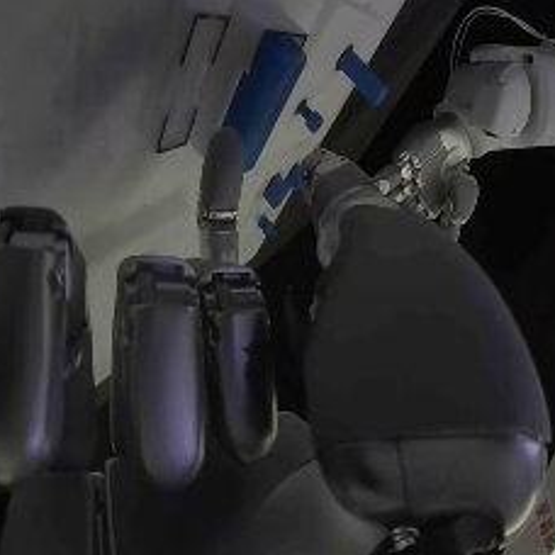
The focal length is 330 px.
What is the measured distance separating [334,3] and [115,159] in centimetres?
16.3

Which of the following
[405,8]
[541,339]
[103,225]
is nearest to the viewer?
[103,225]

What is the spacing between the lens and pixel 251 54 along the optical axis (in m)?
0.157

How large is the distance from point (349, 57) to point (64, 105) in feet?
0.681

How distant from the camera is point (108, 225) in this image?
157 mm

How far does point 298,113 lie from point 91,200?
17.2 cm

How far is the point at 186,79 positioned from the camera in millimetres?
130

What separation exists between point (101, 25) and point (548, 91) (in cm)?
47.2

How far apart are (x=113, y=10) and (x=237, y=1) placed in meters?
0.061

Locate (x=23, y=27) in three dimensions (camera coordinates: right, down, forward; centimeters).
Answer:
(-7.1, -5.3, 6.3)

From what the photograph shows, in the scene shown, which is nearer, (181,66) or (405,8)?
(181,66)

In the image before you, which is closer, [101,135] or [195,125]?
[101,135]

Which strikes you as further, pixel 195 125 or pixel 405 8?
pixel 405 8

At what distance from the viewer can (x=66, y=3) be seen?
69 mm

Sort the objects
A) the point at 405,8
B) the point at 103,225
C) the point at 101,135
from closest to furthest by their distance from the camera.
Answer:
the point at 101,135 → the point at 103,225 → the point at 405,8

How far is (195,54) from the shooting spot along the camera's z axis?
0.405ft

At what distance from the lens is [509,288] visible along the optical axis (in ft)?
2.439

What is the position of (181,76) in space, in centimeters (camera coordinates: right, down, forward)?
(-4.2, -6.9, 12.7)

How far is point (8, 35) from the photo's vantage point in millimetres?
61

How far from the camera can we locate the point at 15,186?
97 mm

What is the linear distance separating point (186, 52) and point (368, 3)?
0.187 meters

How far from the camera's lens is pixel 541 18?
0.825 m

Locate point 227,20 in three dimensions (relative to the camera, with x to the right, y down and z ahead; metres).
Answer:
(-0.021, -0.087, 0.121)
